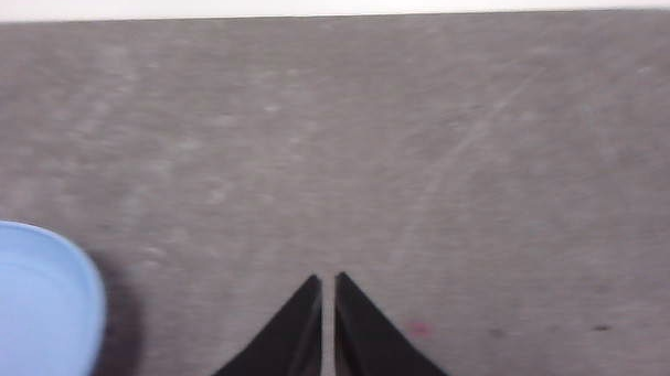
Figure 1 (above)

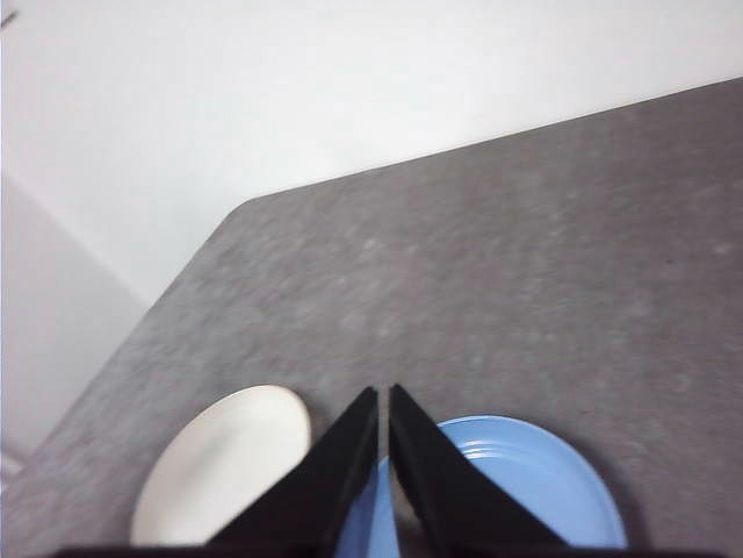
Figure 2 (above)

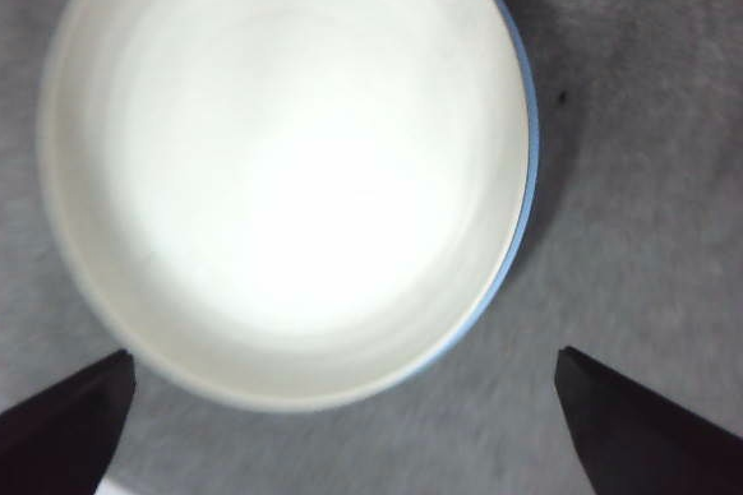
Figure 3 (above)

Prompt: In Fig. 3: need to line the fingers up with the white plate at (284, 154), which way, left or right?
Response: Left.

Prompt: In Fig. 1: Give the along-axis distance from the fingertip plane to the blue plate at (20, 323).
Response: 10.8 cm.

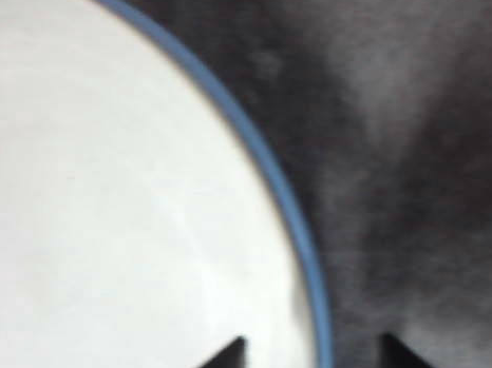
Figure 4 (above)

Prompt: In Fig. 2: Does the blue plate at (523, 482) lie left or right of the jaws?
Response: Right.

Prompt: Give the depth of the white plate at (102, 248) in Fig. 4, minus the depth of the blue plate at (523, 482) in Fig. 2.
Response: -22.5 cm.

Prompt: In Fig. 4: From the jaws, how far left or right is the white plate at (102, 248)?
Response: 6.8 cm to the left.

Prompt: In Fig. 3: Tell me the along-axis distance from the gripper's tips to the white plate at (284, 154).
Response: 14.1 cm.

